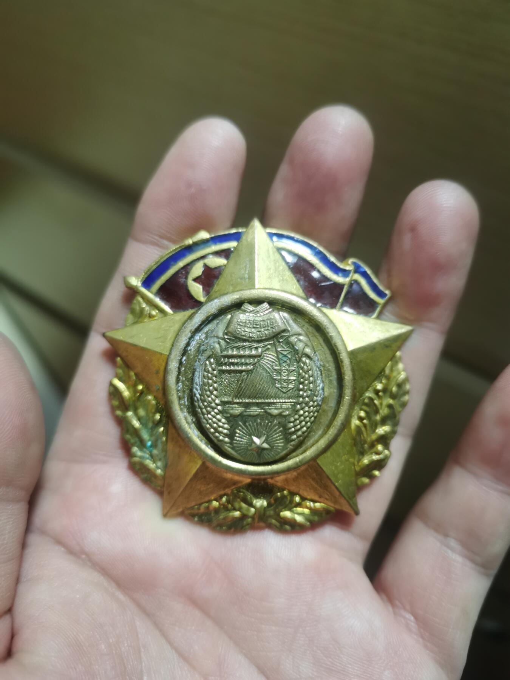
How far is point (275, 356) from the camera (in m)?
0.09
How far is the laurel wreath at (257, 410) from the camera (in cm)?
9.9
